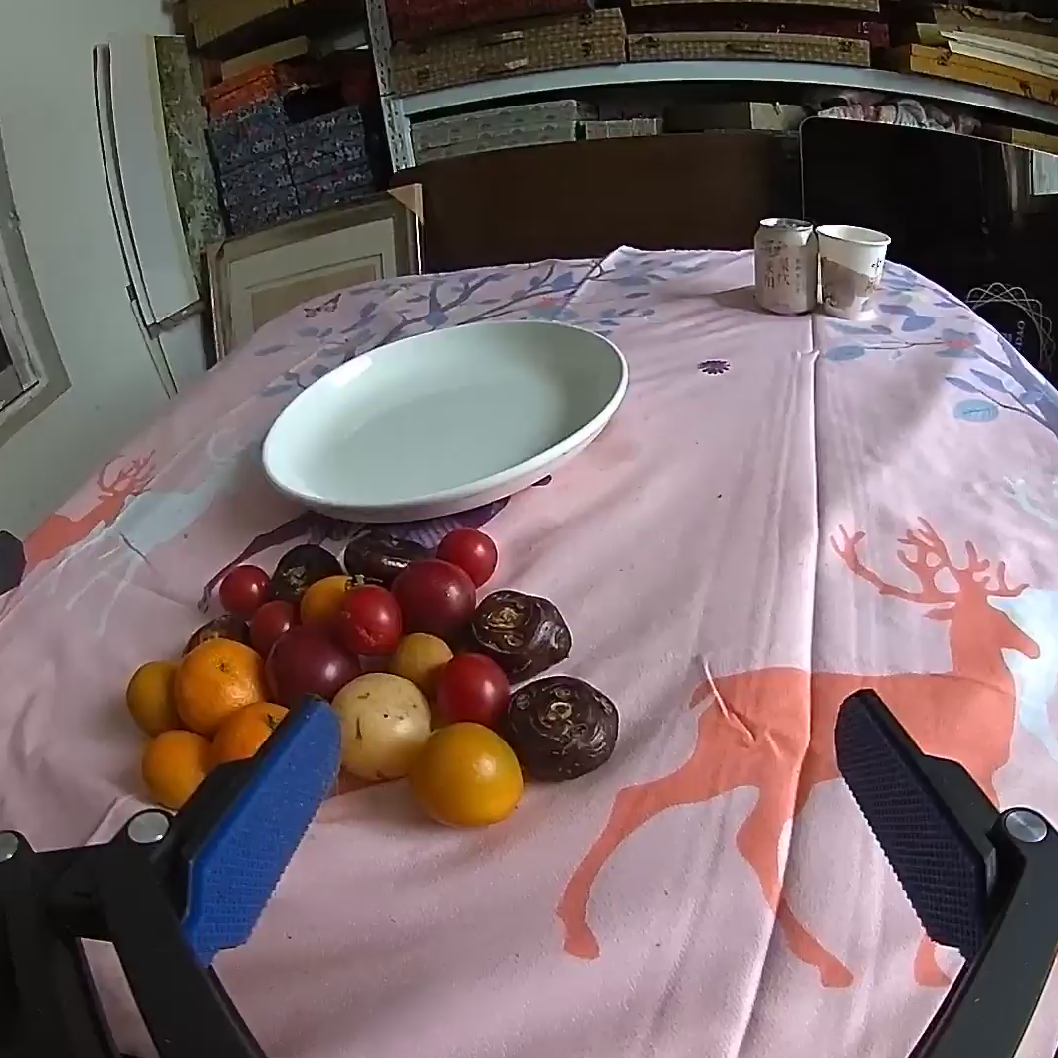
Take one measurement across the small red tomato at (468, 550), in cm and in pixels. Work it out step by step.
True size ≈ 2.9 cm
Edges: (446, 534), (494, 570)
Size in pixels = √((494 - 446)² + (570 - 534)²) = 60 px
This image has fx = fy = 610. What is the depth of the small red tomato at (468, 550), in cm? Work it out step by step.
Depth = focal length · true size / size in pixels = 610 · 2.9 / 60 = 29.5 cm
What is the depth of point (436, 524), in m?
0.344
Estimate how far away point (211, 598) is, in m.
0.311
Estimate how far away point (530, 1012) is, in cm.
13.4
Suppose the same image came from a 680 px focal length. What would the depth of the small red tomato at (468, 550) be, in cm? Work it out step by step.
Depth = focal length · true size / size in pixels = 680 · 2.9 / 60 = 32.9 cm
